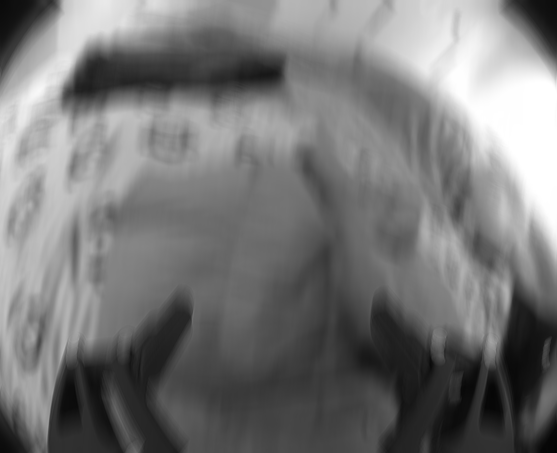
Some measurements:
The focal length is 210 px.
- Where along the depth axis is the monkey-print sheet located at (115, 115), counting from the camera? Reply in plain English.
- It's roughly 19.7 centimeters from the lens.
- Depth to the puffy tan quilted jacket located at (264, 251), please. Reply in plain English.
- Roughly 17.1 centimeters from the viewpoint.
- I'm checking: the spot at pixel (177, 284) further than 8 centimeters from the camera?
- yes
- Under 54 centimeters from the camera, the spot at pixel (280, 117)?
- yes
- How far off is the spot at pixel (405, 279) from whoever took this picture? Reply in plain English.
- I'd estimate 24.5 centimeters.
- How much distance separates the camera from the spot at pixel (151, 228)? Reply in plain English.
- 14.2 centimeters from the camera.
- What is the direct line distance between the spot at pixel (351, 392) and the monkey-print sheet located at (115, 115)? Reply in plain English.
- Somewhere around 44.7 centimeters.
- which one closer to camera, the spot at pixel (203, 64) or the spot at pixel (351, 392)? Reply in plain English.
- That would be the spot at pixel (351, 392).
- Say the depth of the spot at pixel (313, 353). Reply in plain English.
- Roughly 16.2 centimeters from the viewpoint.
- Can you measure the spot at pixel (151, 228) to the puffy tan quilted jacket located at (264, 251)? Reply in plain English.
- Roughly 9.1 centimeters.
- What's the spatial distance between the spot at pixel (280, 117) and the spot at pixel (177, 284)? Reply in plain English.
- About 31.3 centimeters.
